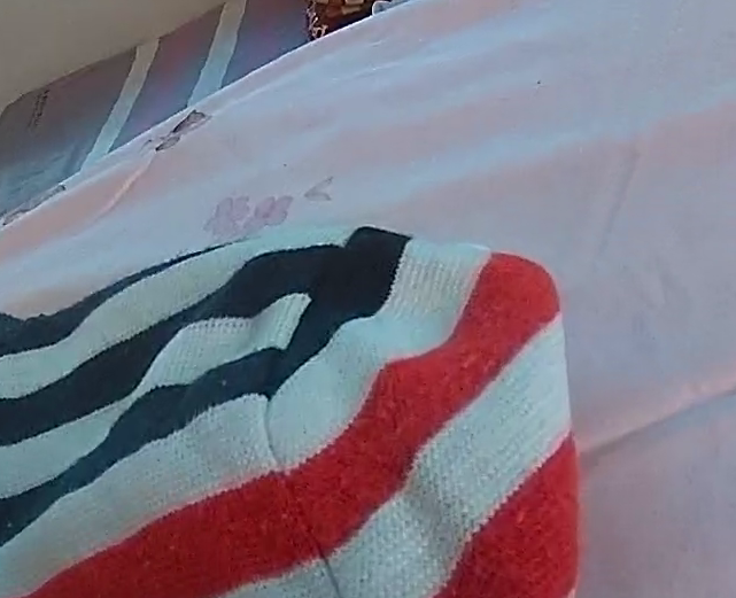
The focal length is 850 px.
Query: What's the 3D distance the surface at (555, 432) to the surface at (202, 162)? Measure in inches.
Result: My estimate is 10.3 inches.
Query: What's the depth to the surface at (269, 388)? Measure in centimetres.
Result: I'd say 17.1 centimetres.
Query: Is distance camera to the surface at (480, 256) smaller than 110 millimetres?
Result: no
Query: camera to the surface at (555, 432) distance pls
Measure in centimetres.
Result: The camera is 14.9 centimetres from the surface at (555, 432).
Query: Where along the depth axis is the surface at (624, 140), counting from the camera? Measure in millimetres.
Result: I'd say 254 millimetres.
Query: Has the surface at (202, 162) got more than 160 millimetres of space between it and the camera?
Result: yes
